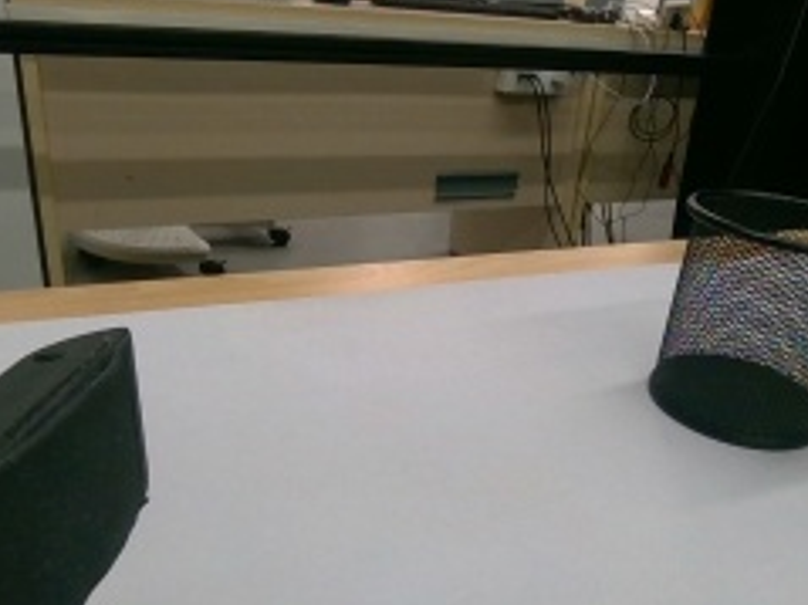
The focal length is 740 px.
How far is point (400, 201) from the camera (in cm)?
162.4
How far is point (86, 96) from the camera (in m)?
1.280
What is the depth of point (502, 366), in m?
0.385
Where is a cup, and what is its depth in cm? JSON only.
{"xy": [782, 268], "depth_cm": 29.8}
